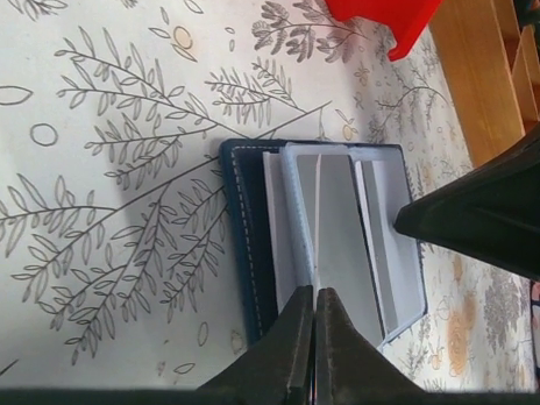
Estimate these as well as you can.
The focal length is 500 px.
range offset the surface at (450, 65) behind the surface at (157, 393):
14.0in
3D dist the surface at (356, 40) to the surface at (157, 393):
10.6in
shallower of the surface at (147, 291) and the surface at (356, 40):
The surface at (147, 291)
greater camera distance (the surface at (229, 114), the surface at (98, 34)):
The surface at (229, 114)
Euclidean the surface at (98, 34)–the surface at (147, 291):
2.8in
depth reading for the surface at (76, 338):
5.0in
